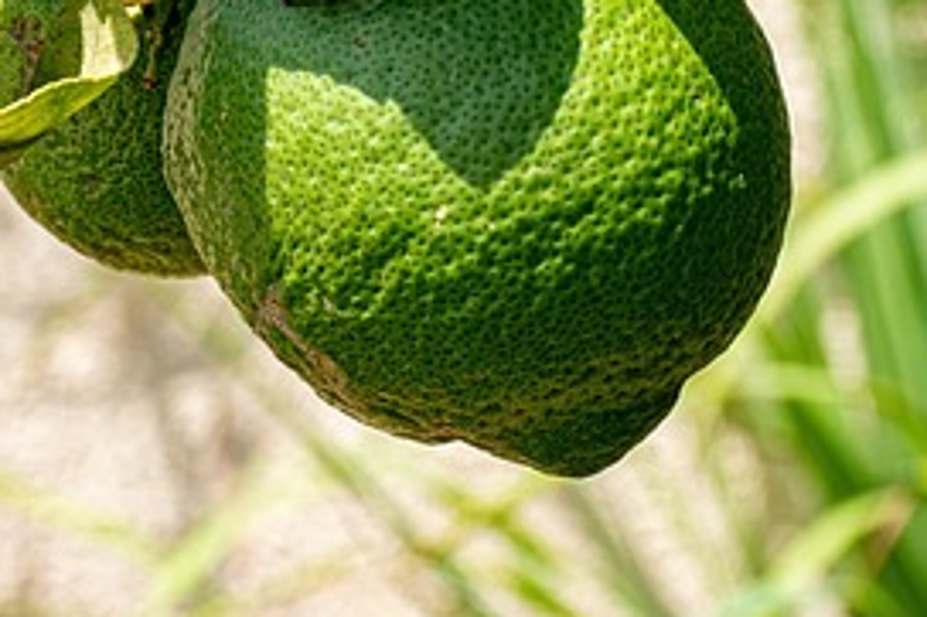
depth from camera for the smaller green lime at (127, 121)
Report lengths in m.
Answer:
The smaller green lime at (127, 121) sits about 0.406 m away.
From where this photo was taken, how far away is the green lime at (492, 168) in m?
Answer:
Estimated at 0.371 m.
